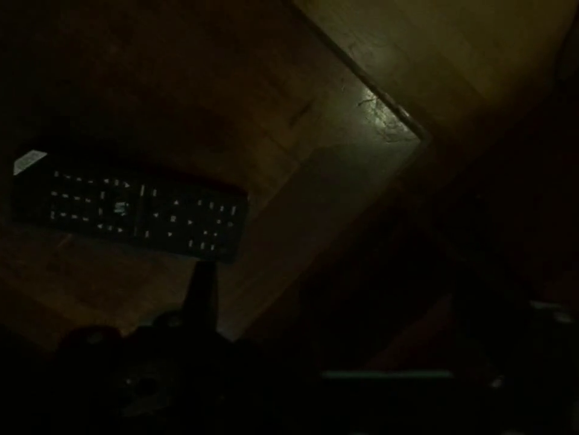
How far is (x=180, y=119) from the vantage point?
0.309m

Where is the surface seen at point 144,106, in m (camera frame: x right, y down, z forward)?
(-0.101, -0.078, 0.302)

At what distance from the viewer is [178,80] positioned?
299 mm

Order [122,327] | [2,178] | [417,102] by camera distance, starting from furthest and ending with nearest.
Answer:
[417,102], [122,327], [2,178]

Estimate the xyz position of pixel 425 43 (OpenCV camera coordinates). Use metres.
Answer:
(0.306, -0.395, 1.034)

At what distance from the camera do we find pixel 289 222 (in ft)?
1.147

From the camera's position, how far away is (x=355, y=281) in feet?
3.562

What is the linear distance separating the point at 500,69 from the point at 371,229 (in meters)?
0.475

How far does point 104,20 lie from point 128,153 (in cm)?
8.8

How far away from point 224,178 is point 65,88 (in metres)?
0.125

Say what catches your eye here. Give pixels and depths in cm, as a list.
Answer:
- remote (132, 198): 29.9 cm

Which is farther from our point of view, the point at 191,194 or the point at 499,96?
the point at 499,96

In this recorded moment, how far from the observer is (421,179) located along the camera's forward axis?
1.158 meters

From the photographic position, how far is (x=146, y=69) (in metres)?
0.294

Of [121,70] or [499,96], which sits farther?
[499,96]

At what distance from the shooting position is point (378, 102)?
0.327 metres

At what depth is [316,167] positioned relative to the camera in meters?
0.337

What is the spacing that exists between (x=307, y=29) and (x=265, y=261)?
0.176 metres
